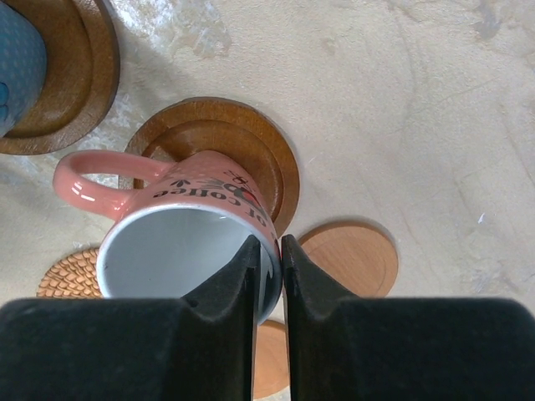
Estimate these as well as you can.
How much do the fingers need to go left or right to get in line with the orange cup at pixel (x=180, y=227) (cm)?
It comes to 4.8 centimeters to the left.
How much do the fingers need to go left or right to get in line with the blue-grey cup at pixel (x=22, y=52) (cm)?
It comes to 10.0 centimeters to the left.
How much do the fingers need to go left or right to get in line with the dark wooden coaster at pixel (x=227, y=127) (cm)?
It comes to 2.5 centimeters to the left.
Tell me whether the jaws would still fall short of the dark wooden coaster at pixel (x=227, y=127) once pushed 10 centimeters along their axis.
No
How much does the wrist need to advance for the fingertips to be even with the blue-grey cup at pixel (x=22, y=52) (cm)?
5.0 centimeters from the fingertips.
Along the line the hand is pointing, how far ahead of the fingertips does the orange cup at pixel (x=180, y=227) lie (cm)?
The orange cup at pixel (x=180, y=227): 1.9 centimeters.
